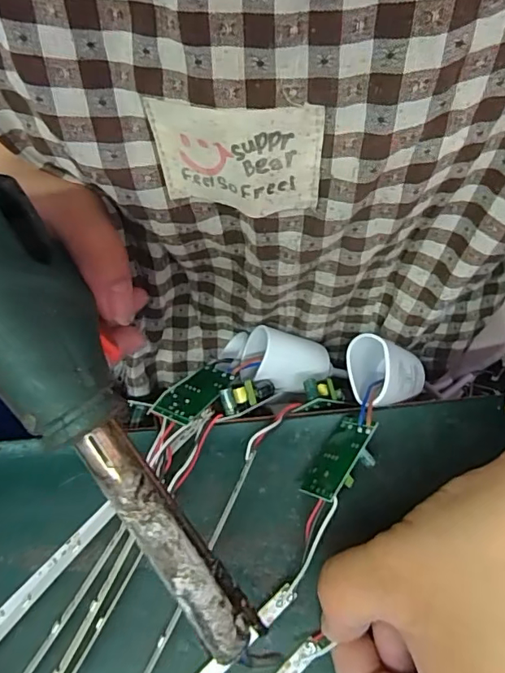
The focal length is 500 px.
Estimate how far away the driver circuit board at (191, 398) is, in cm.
22.5
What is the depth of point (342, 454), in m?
0.20
